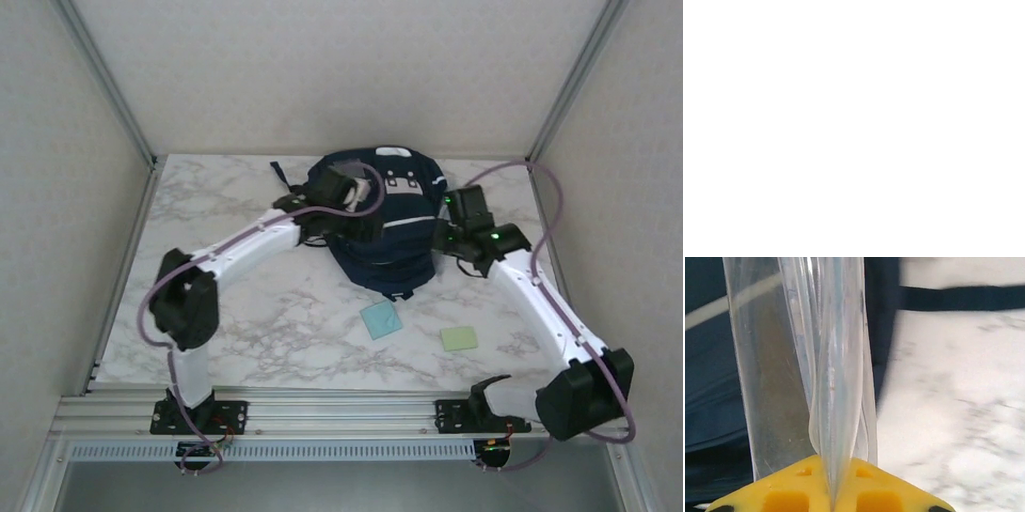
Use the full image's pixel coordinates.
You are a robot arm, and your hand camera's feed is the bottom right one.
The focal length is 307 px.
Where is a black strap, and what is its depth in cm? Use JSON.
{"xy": [970, 296], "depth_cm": 28.9}
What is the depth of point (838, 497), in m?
0.067
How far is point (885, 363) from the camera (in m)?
0.253
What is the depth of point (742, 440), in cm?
23.1
